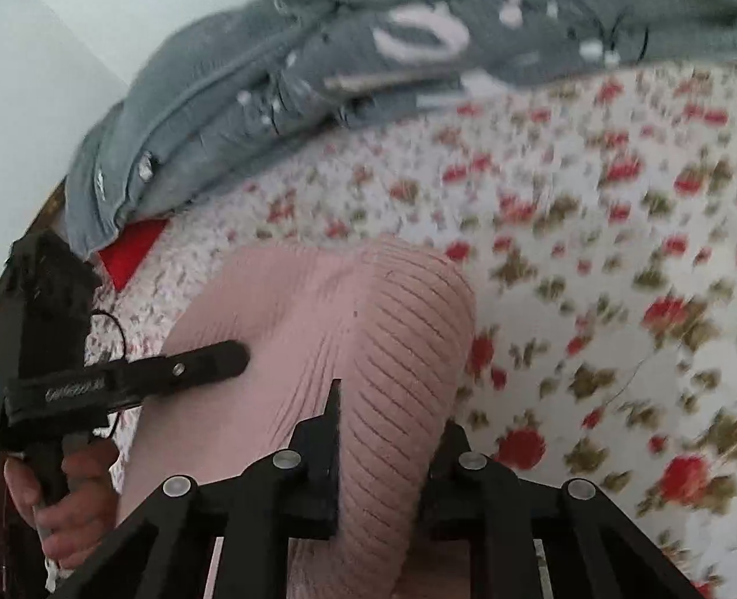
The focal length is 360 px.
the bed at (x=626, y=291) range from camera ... 5 in.
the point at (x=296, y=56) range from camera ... 14 in.
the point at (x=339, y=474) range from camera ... 3 in.
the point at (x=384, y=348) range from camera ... 4 in.
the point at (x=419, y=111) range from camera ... 14 in.
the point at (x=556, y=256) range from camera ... 7 in.
